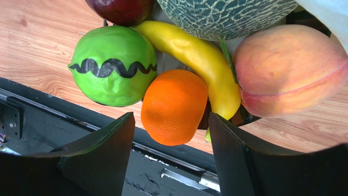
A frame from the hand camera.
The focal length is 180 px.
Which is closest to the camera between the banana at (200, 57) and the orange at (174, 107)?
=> The orange, by the look of it.
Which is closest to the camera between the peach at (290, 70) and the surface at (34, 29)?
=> The peach at (290, 70), by the look of it.
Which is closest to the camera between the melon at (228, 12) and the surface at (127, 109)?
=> The melon at (228, 12), by the look of it.
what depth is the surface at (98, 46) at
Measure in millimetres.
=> It's 143 mm away.
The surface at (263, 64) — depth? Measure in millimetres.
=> The camera is 119 mm from the surface at (263, 64).
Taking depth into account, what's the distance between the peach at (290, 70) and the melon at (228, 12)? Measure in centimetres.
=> I'd say 5.4 cm.
